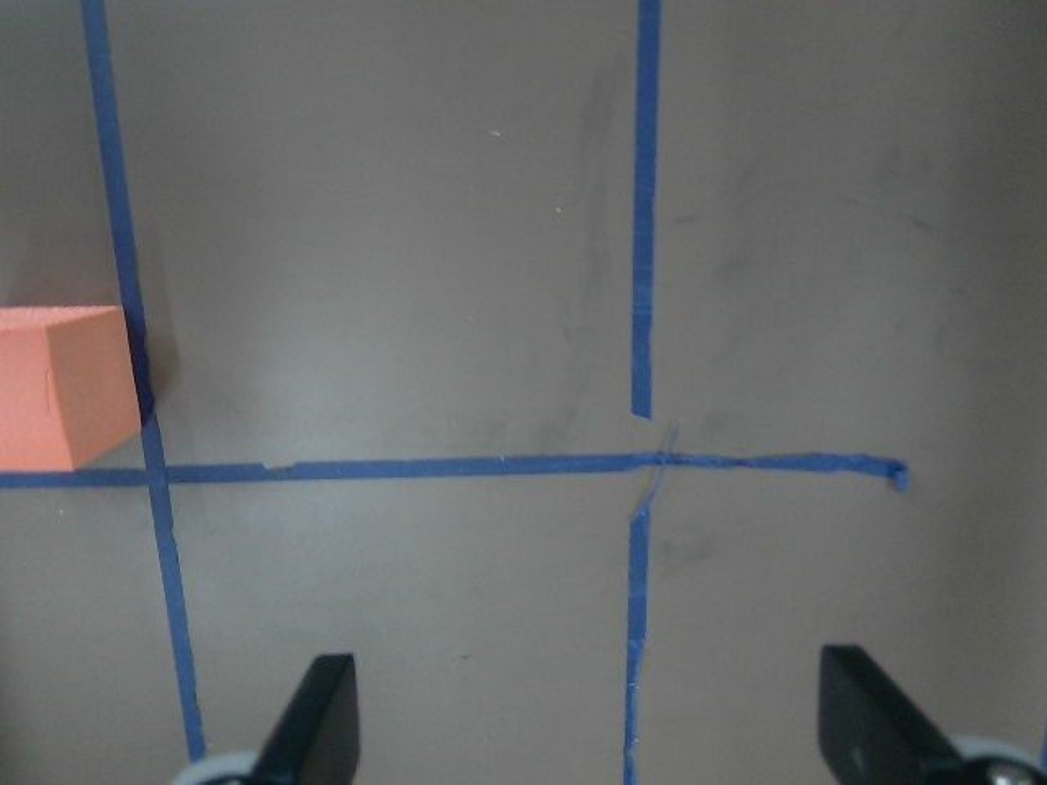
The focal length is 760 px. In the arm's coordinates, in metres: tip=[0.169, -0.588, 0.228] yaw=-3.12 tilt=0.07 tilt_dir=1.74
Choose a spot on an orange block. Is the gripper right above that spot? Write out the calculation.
Orange block: pixel (67, 380)
Where the gripper would land: (549, 433)
Error right in the picture ≈ -0.204 m
Error up in the picture ≈ 0.041 m
Picture right, in the arm's axes = (cos(yaw), sin(yaw)) = (cos(-3.12), sin(-3.12)) = (-1.000, -0.022)
Picture up, in the arm's axes = (-sin(yaw), cos(yaw)) = (0.022, -1.000)
Move = error right × picture right + error up × picture up = -0.204 × (-1.000, -0.022) + 0.041 × (0.022, -1.000) = (0.205, -0.037) m
Target = tip + move = (0.169, -0.588) + (0.205, -0.037) = (0.374, -0.625) m
Distance to move = √(0.205² + (-0.037)²) = 0.208 m
Lined up (within 0.02 m)? 0.208 ≥ 0.02, so no
